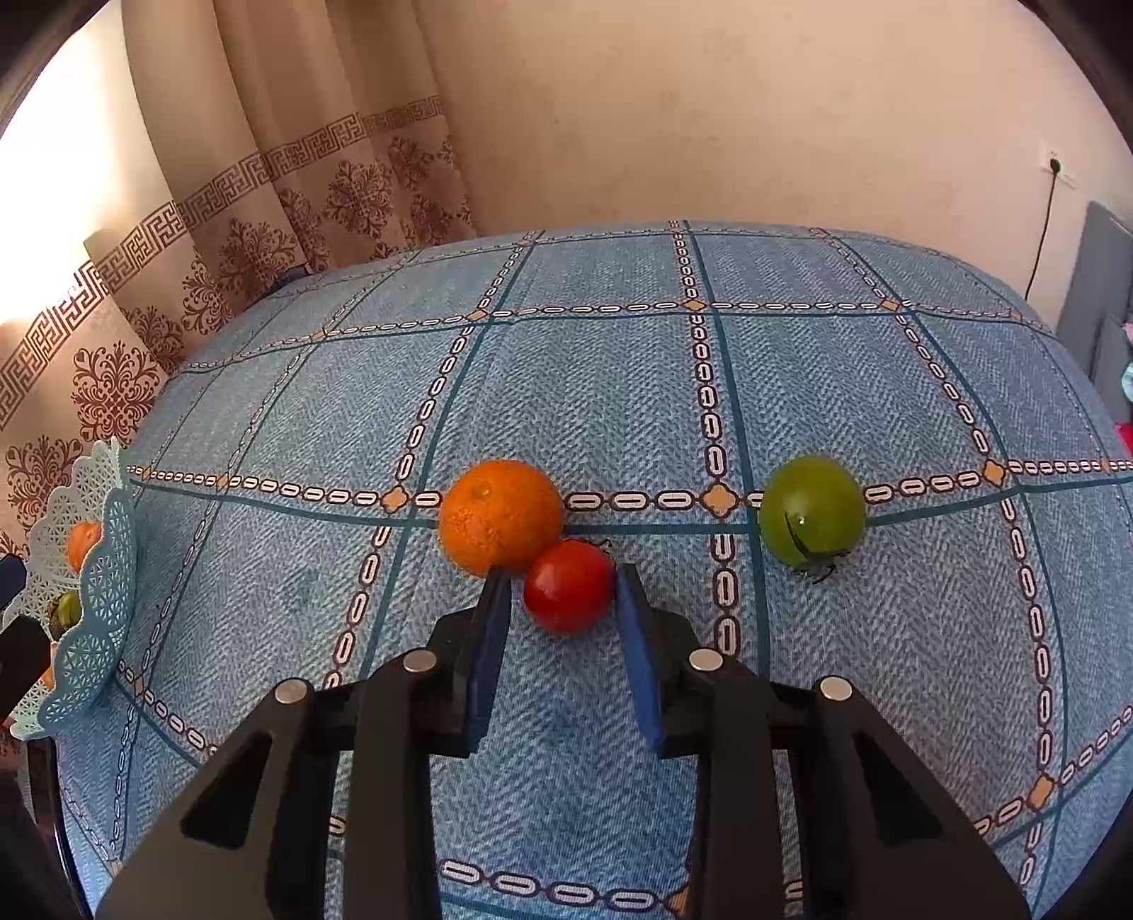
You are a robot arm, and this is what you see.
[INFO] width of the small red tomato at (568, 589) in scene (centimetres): 2.4
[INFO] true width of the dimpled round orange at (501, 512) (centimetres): 3.8
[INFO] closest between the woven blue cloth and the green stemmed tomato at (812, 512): green stemmed tomato
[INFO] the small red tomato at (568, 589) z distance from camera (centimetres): 11.2
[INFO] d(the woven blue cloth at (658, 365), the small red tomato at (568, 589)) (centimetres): 11.6
